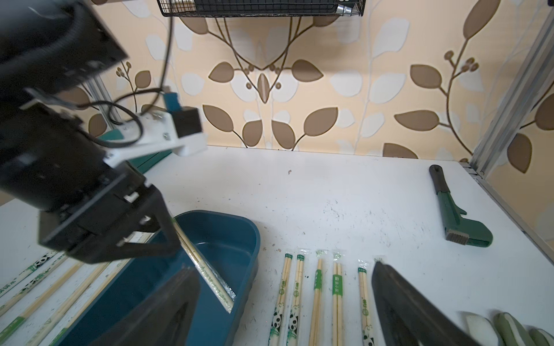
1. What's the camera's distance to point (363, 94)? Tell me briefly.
Along the camera's viewing axis, point (363, 94) is 514 mm out.
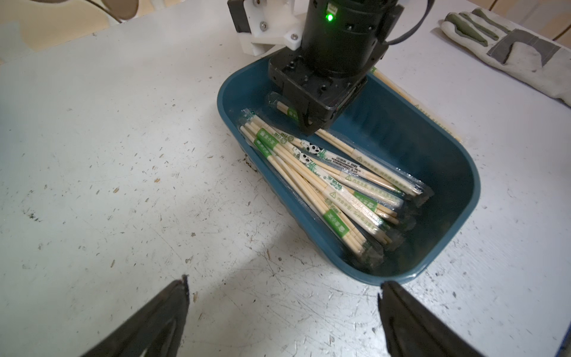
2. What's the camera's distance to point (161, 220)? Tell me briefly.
Along the camera's viewing axis, point (161, 220) is 217 mm out.
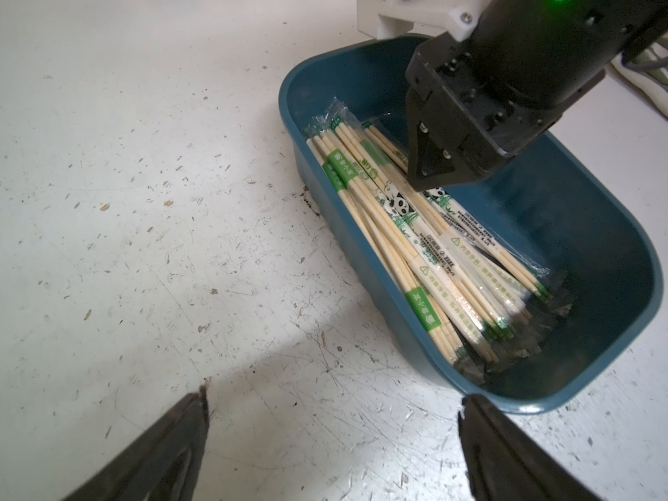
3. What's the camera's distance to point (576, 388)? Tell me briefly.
Along the camera's viewing axis, point (576, 388) is 130 mm out.
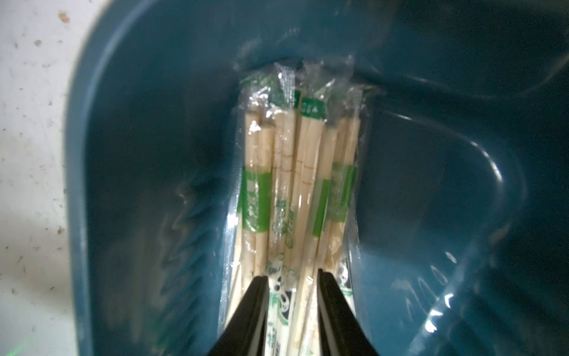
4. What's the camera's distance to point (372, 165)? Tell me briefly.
Along the camera's viewing axis, point (372, 165) is 101 mm out.
